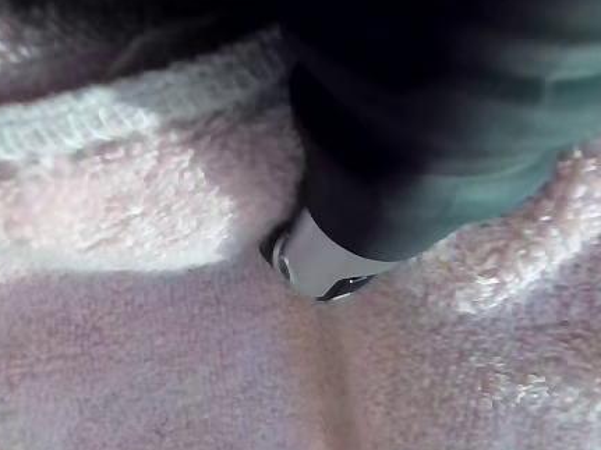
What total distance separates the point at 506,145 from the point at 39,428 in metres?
0.152

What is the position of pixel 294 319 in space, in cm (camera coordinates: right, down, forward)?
(-0.2, 2.9, 13.1)

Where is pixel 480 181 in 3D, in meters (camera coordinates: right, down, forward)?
(0.034, -0.008, 0.081)

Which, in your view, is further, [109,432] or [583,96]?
[109,432]

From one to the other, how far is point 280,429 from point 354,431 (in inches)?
0.90

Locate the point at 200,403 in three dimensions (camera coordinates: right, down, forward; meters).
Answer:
(-0.032, 0.056, 0.132)

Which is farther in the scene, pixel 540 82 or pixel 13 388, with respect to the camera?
pixel 13 388

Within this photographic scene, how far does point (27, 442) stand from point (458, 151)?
151mm

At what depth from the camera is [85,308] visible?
125mm

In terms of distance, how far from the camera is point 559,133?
0.073 metres

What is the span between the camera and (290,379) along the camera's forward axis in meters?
0.132

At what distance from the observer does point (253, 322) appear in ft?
0.429

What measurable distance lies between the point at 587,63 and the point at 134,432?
147mm

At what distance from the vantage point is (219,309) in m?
0.130

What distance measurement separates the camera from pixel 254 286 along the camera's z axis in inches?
5.11

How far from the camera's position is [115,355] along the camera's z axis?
12.8cm

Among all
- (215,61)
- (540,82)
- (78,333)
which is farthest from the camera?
(78,333)

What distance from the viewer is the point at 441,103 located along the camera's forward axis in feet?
0.233

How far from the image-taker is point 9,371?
12.8 cm

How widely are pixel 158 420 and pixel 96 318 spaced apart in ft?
0.122

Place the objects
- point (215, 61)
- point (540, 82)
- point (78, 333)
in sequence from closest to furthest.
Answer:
point (540, 82) → point (215, 61) → point (78, 333)

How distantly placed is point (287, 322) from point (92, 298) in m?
0.059

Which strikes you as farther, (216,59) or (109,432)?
(109,432)
